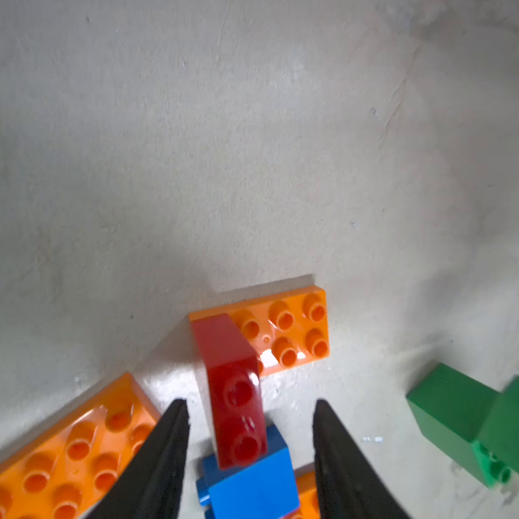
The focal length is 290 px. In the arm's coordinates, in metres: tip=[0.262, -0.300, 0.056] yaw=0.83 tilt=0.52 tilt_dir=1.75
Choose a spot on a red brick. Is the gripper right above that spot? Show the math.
Red brick: at (233, 385)
Going straight down, the gripper lands at: (252, 415)
Gap right in the picture ≈ -0.010 m
Gap up in the picture ≈ 0.017 m
Picture right, in the arm's axes = (cos(yaw), sin(yaw)) = (cos(0.83), sin(0.83)) = (0.675, 0.738)
Picture up, in the arm's axes = (-sin(yaw), cos(yaw)) = (-0.738, 0.675)
Move = gap right · picture right + gap up · picture up = -0.010 · (0.675, 0.738) + 0.017 · (-0.738, 0.675) = (-0.019, 0.004) m
Target = tip + move = (0.262, -0.300) + (-0.019, 0.004) = (0.243, -0.296) m
Distance to move = √((-0.019)² + 0.004²) = 0.019 m
Lined up (within 0.02 m)? 0.019 < 0.02, so yes
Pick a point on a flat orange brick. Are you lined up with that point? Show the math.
Flat orange brick: at (292, 327)
Going straight down, the gripper lands at: (252, 415)
Gap right in the picture ≈ 0.028 m
Gap up in the picture ≈ 0.016 m
Picture right, in the arm's axes = (cos(yaw), sin(yaw)) = (cos(0.83), sin(0.83)) = (0.675, 0.738)
Picture up, in the arm's axes = (-sin(yaw), cos(yaw)) = (-0.738, 0.675)
Move = gap right · picture right + gap up · picture up = 0.028 · (0.675, 0.738) + 0.016 · (-0.738, 0.675) = (0.007, 0.031) m
Target = tip + move = (0.262, -0.300) + (0.007, 0.031) = (0.269, -0.269) m
Distance to move = √(0.007² + 0.031²) = 0.032 m
Lined up (within 0.02 m)? 0.032 ≥ 0.02, so no
